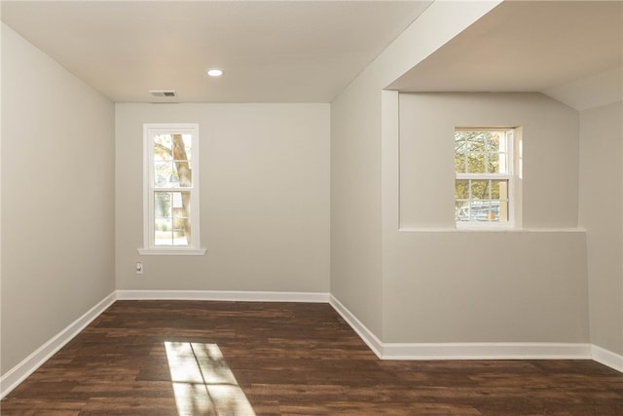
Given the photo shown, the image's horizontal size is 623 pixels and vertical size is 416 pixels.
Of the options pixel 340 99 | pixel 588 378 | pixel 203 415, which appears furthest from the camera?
pixel 340 99

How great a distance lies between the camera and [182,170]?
4.77 m

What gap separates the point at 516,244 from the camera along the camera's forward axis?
3.08 m

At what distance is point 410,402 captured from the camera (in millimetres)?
2424

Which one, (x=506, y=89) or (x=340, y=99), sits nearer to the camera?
(x=506, y=89)

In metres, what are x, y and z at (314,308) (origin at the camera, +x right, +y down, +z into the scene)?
(0.04, 1.19, 4.45)

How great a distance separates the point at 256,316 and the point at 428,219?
215 cm

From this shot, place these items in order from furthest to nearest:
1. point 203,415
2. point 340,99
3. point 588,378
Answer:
point 340,99 > point 588,378 > point 203,415

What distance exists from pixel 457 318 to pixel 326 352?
3.68 ft

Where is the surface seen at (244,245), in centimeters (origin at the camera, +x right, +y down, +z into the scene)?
(-84, 48, 472)

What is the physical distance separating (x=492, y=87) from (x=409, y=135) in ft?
2.39

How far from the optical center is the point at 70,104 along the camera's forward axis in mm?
3482

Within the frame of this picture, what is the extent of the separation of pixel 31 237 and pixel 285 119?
9.51 ft

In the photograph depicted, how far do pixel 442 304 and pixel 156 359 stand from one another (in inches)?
92.9

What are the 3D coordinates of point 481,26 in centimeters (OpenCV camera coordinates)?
(87, -93, 192)

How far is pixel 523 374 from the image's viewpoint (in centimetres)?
282

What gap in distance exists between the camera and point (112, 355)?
3.09 meters

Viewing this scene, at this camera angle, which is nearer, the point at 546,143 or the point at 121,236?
the point at 546,143

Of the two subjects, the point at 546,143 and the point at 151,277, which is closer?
the point at 546,143

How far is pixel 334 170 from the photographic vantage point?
451cm

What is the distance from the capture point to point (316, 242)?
473 centimetres

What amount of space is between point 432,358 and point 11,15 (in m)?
3.87

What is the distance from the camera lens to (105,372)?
9.14 feet
